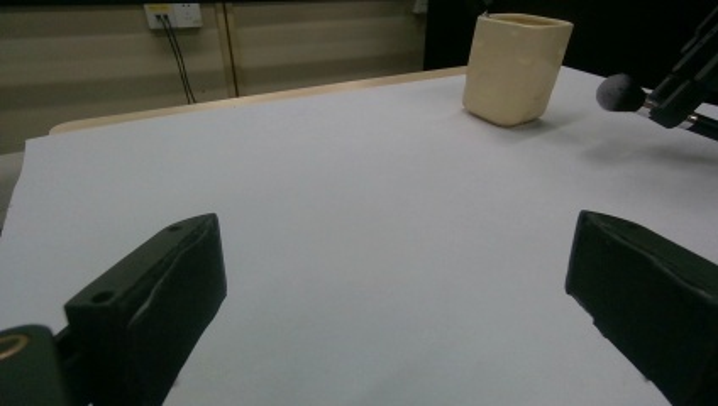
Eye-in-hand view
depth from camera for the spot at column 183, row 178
12.2 inches
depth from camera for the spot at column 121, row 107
50.9 inches
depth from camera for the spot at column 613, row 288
3.0 inches
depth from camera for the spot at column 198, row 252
3.1 inches
